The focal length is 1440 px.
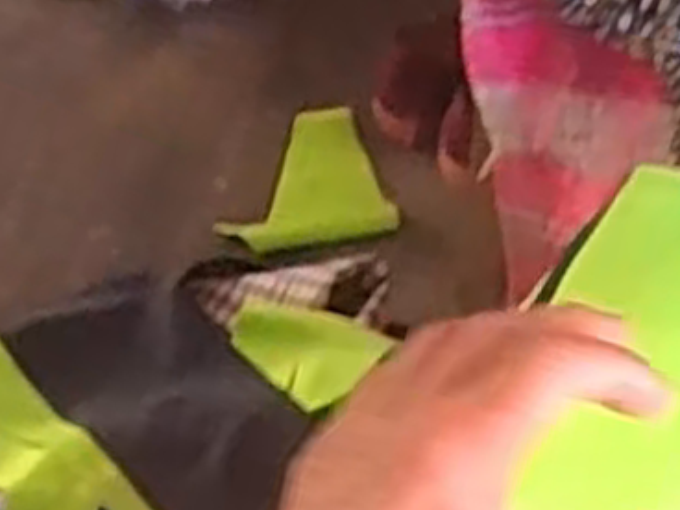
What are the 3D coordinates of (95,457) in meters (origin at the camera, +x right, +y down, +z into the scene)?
(-0.163, 0.135, 0.955)

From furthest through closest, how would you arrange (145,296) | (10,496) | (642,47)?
1. (145,296)
2. (10,496)
3. (642,47)

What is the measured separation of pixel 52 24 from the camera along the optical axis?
138.7cm

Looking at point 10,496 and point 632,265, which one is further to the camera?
point 10,496

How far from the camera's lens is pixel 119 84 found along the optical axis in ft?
4.357

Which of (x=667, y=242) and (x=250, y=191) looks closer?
(x=667, y=242)

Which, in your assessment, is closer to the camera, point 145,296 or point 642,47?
point 642,47

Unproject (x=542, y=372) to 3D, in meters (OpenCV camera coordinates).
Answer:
(0.050, 0.029, 0.365)

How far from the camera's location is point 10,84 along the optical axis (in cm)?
132.4

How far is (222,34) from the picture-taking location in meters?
1.366

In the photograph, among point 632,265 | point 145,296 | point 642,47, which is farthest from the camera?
point 145,296

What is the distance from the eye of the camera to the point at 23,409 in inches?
38.87

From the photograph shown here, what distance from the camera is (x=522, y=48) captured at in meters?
0.917

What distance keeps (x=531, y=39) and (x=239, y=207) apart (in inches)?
15.75

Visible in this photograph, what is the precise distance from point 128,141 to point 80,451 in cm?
39.7

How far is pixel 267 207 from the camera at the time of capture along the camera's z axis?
123.8 cm

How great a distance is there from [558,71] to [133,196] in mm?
460

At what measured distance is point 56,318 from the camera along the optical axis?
104.6 cm

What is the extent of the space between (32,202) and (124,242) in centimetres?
9.3

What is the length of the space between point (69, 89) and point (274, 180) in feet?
0.731

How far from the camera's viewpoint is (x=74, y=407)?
1.008m

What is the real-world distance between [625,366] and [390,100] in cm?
91.1

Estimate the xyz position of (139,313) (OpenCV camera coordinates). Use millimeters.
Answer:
(-145, 42, 1038)
